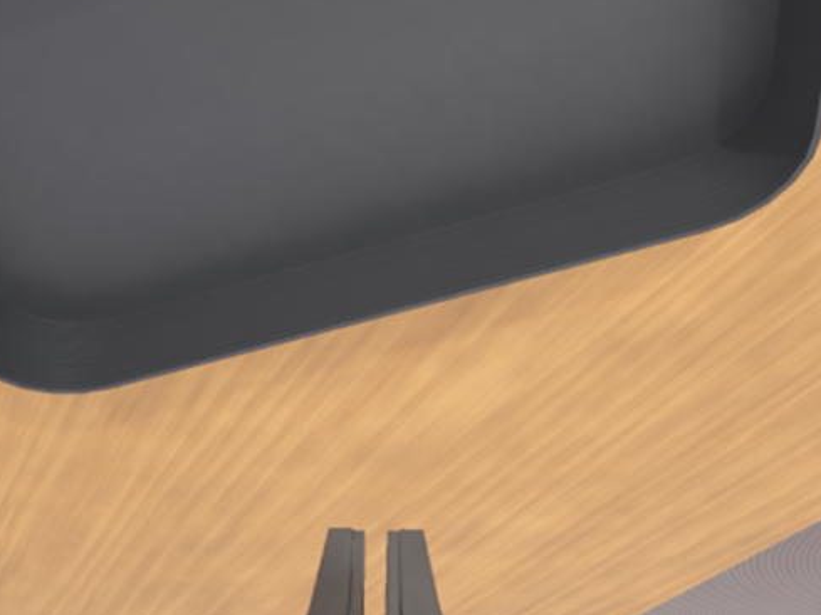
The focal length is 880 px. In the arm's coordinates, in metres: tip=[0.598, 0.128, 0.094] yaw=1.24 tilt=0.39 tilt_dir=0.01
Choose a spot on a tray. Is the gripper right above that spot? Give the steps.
Tray: pixel (303, 91)
Spot straight below the gripper: (315, 80)
Error right in the image ≈ -0.004 m
Error up in the image ≈ -0.004 m
Image right, in the arm's axes = (cos(yaw), sin(yaw)) = (cos(1.24), sin(1.24)) = (0.325, 0.946)
Image up, in the arm's axes = (-sin(yaw), cos(yaw)) = (-0.946, 0.325)
Move = error right × image right + error up × image up = -0.004 × (0.325, 0.946) + (-0.004) × (-0.946, 0.325) = (0.002, -0.005) m
New position = tip + move = (0.598, 0.128) + (0.002, -0.005) = (0.600, 0.123) m
Distance to move = √(0.002² + (-0.005)²) = 0.005 m
Lined up (within 0.02 m)? 0.005 < 0.02, so yes
